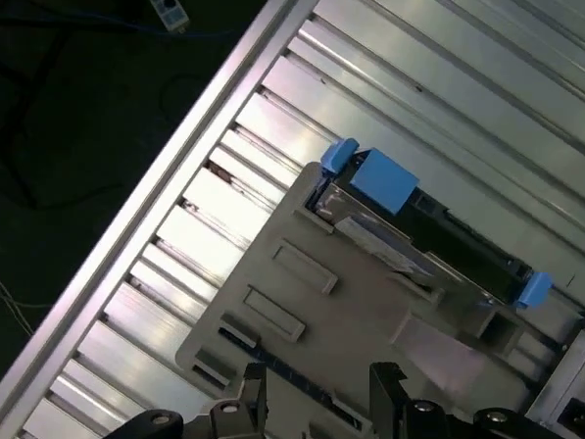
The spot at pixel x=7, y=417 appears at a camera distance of 32.5 cm.
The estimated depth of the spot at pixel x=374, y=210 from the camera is 18.0 cm.
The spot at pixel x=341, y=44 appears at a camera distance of 34.5 cm.
